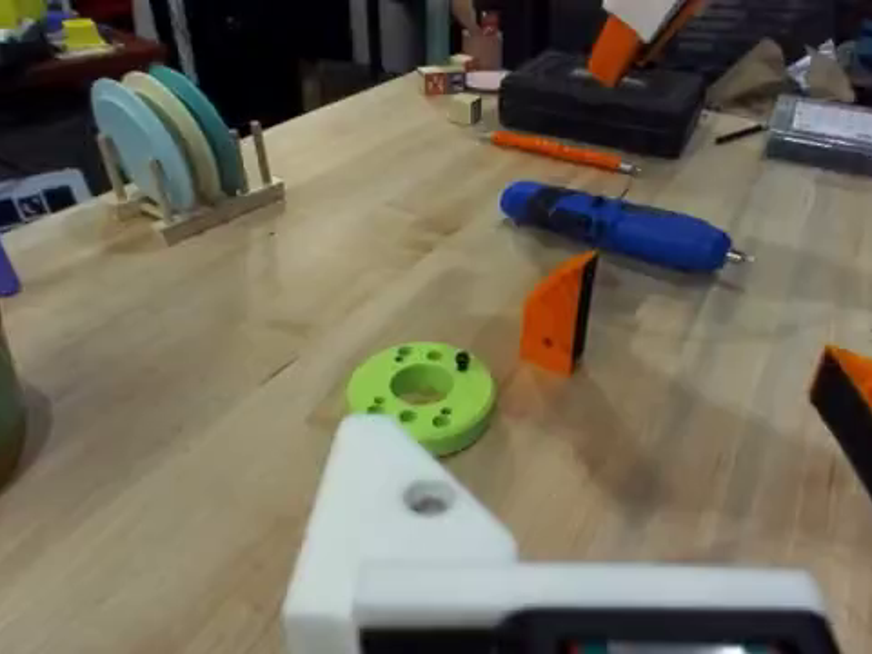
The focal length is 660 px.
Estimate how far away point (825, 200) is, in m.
0.710
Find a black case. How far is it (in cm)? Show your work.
Pixel: (638, 117)
Edge pixels: (501, 87), (697, 118)
Apparent size = √((697 - 501)² + (118 - 87)²) = 198 px
True size ≈ 23.7 cm
Distance from the camera = focal length × true size / apparent size = 660 × 23.7 / 198 = 79.0 cm
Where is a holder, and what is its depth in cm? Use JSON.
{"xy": [178, 226], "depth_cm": 55.9}
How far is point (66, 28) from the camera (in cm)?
138.6
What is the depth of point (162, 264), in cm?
53.3
